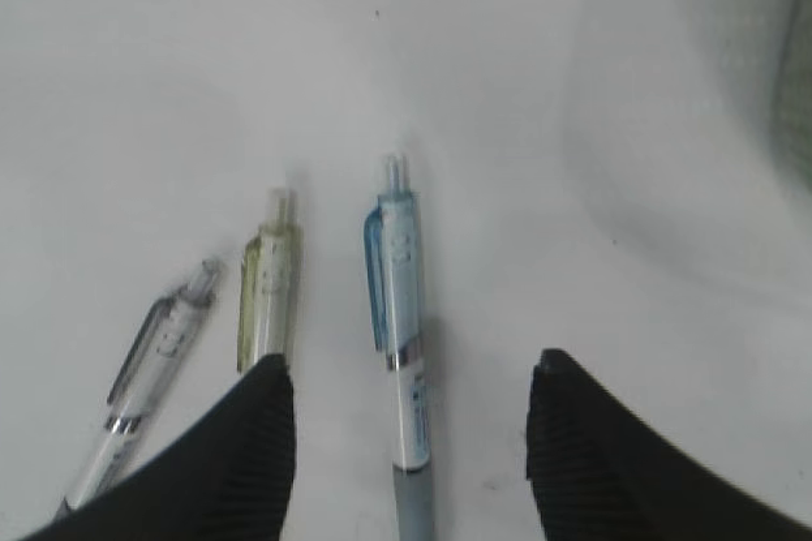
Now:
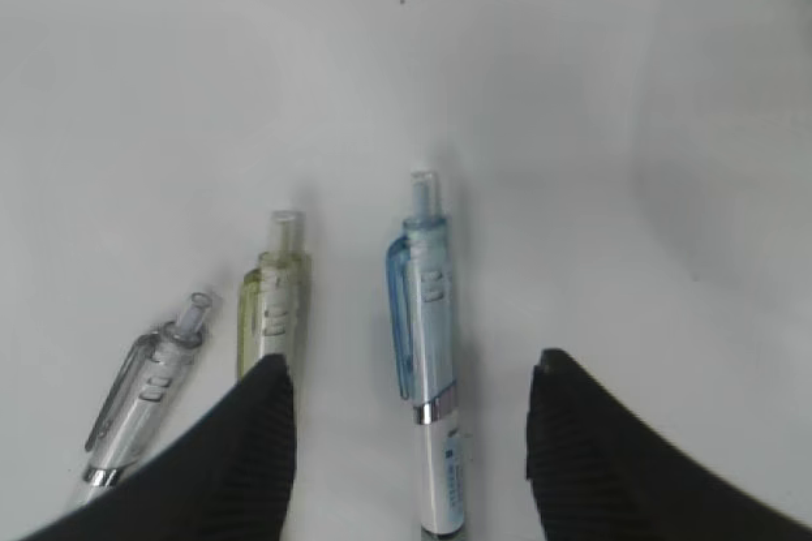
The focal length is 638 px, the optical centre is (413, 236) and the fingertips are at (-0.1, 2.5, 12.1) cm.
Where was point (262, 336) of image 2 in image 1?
[261, 294]
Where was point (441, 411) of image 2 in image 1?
[409, 358]
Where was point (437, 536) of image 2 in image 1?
[406, 471]
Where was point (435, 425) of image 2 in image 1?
[404, 370]
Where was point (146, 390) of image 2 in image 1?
[162, 345]
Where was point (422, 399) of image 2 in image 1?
[393, 348]
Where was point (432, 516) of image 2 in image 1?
[401, 453]
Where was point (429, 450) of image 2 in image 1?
[398, 393]
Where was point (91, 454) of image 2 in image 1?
[112, 407]
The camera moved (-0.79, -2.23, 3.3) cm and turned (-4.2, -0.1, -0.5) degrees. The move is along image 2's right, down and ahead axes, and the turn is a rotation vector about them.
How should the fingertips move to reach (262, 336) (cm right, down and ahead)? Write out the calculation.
Match in image 1: (261, 294)
Lens distortion: small
Corrected for the turn = (261, 294) rotated by (4.2, 0.1, 0.5) degrees = (262, 246)
Shift in y = 246 - 336 = -90 px
Pixels from centre = 246 - 236 = 10 px
Depth = (focal length × move down - pixels from centre × move ahead) / shift = (638 × (-2.23) - 10 × 3.3) / (-90) = (-1422.74 - 33) / (-90) = -1455.74 / (-90) = 16.2 cm
Right of the camera = (x - centre x) × depth / focal length = (262 - 413) × 16.2 / 638 = -3.8 cm
Down from the camera = (y - centre y) × depth / focal length = (336 - 236) × 16.2 / 638 = 2.5 cm
Offset = (right, down, depth) - fingertips = (-3.8, 2.5, 16.2) - (-0.1, 2.5, 12.1) = (-3.7, 0.0, 4.1) cm
Would closing now pinch that exact spot? no
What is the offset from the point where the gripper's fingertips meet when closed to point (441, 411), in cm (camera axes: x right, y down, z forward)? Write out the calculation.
Match in image 1: (409, 358)
Lens distortion: small
Corrected for the turn = (409, 358) rotated by (4.2, 0.1, 0.5) degrees = (409, 310)
Shift in y = 310 - 411 = -101 px
Pixels from centre = 310 - 236 = 74 px
Depth = (focal length × move down - pixels from centre × move ahead) / shift = (638 × (-2.23) - 74 × 3.3) / (-101) = (-1422.74 - 244.2) / (-101) = -1666.94 / (-101) = 16.5 cm
Right of the camera = (x - centre x) × depth / focal length = (441 - 413) × 16.5 / 638 = 0.7 cm
Down from the camera = (y - centre y) × depth / focal length = (411 - 236) × 16.5 / 638 = 4.5 cm
Offset = (right, down, depth) - fingertips = (0.7, 4.5, 16.5) - (-0.1, 2.5, 12.1) = (0.8, 2.0, 4.4) cm
Would closing now pinch that exact spot? no
